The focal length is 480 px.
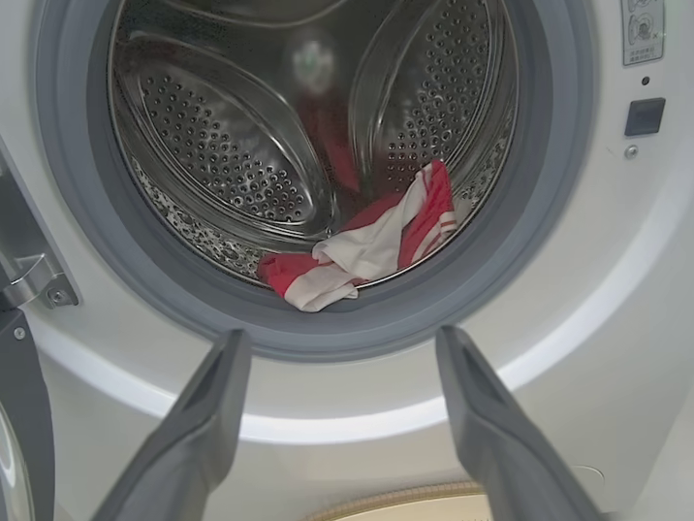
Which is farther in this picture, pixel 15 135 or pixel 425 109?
pixel 425 109

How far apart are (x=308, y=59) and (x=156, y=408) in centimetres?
42.3

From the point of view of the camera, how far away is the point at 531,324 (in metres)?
0.36

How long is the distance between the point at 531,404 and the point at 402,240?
0.548 ft

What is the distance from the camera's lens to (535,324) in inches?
14.09

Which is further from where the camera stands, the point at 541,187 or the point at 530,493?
the point at 541,187

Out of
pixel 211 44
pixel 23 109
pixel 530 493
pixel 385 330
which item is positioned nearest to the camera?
pixel 530 493

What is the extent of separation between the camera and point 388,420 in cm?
38.9

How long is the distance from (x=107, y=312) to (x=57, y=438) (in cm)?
11.9

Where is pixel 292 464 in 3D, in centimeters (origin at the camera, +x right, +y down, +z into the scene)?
(-4.6, 16.9, 39.1)

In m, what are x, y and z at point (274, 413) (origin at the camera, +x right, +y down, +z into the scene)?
(-0.059, 0.125, 0.382)

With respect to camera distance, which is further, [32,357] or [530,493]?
[32,357]

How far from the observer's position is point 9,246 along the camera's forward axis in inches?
10.71

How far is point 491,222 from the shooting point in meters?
0.34

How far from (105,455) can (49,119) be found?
259 mm

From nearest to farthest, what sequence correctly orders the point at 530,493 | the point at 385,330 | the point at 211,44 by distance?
the point at 530,493, the point at 385,330, the point at 211,44

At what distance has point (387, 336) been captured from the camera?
1.152 ft

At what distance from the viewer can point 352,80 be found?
56.6 cm

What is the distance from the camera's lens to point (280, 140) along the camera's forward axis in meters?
0.61

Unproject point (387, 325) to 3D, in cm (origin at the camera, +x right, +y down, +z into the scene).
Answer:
(2.9, 4.9, 35.1)

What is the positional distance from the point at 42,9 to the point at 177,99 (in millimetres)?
364

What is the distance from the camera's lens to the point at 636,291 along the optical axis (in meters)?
0.33

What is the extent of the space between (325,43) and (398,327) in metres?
0.36
